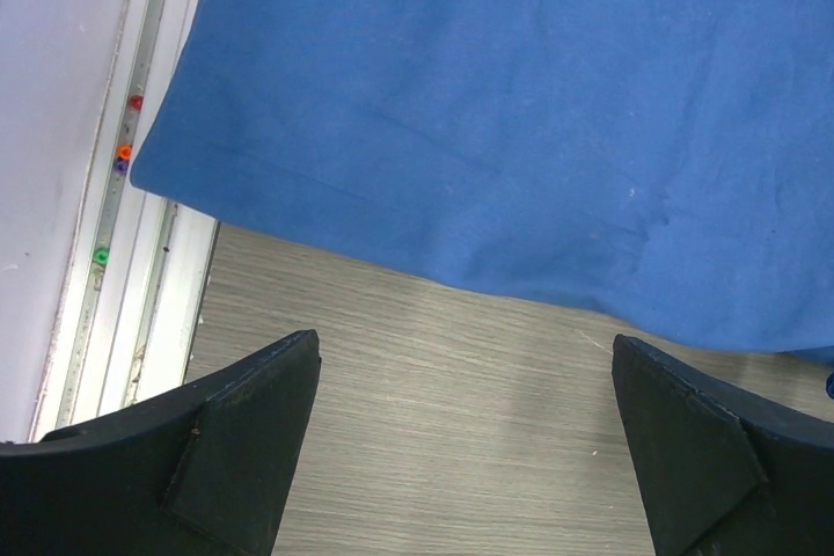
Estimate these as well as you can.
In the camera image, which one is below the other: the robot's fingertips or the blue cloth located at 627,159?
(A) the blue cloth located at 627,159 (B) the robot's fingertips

(B)

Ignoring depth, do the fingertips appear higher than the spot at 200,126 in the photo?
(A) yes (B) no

(B)

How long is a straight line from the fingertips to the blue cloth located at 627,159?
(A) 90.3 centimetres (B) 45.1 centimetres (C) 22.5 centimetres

(C)

